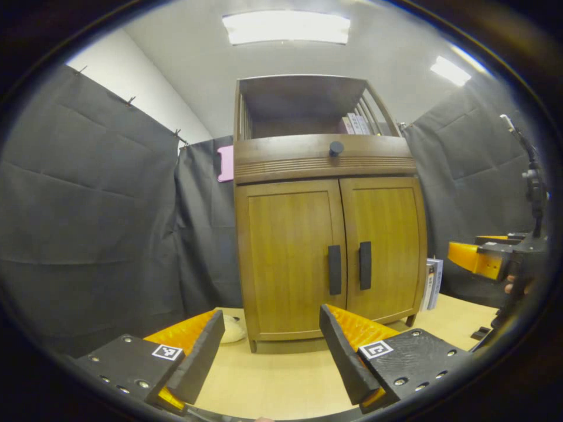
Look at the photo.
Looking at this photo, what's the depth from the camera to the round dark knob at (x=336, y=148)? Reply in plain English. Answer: Roughly 37 centimeters.
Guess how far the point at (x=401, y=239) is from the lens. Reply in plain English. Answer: Somewhere near 35 centimeters.
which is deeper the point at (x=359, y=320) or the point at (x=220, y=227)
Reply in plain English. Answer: Looks like the point at (x=220, y=227).
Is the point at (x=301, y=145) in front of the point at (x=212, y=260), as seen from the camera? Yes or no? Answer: yes
